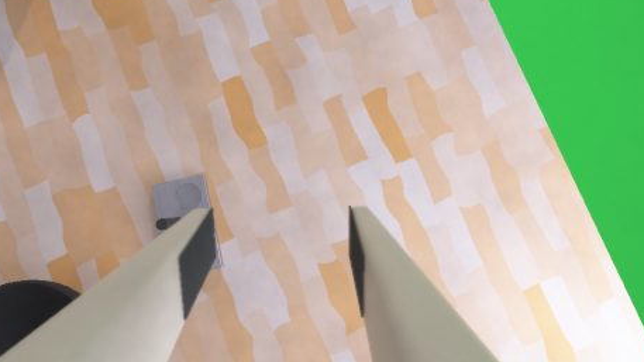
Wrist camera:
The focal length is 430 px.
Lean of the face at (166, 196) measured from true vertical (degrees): 89 degrees
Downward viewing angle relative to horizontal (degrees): 86 degrees
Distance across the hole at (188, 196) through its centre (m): 0.03 meters
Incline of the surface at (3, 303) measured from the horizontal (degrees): 64 degrees
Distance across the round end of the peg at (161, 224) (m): 0.01 meters
